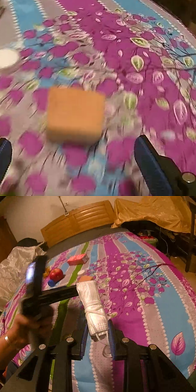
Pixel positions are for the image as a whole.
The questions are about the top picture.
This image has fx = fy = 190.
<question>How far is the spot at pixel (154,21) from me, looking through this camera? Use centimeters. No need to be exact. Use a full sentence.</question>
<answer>Seen from the camera, the spot at pixel (154,21) lies at a depth of 34 centimeters.</answer>
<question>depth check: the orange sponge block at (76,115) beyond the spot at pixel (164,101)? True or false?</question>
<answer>False</answer>
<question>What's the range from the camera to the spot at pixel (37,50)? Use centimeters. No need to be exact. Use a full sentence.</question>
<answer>The spot at pixel (37,50) is at a depth of 23 centimeters.</answer>
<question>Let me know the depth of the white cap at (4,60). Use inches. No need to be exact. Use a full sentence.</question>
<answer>The range from the camera to the white cap at (4,60) is 8 inches.</answer>
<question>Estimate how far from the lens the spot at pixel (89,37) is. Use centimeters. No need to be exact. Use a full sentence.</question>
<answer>From where the picture was taken, the spot at pixel (89,37) is about 26 centimeters away.</answer>
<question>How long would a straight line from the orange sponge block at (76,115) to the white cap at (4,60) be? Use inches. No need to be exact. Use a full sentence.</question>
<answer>The vector from the orange sponge block at (76,115) to the white cap at (4,60) has a length of 5 inches.</answer>
